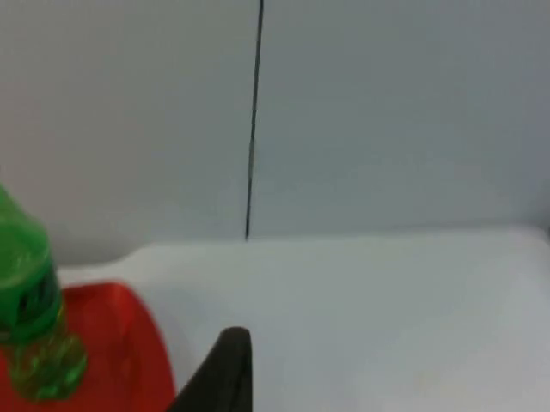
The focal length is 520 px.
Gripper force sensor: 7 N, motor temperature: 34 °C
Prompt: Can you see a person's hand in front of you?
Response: No, there's no hand.

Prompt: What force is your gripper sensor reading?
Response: It reads 7 N.

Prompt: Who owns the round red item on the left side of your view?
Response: I can't tell who owns it from this photo.

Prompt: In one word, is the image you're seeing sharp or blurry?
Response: Blurry

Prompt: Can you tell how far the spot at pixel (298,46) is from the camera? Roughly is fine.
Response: About 444mm.

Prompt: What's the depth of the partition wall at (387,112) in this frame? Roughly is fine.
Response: About 508mm.

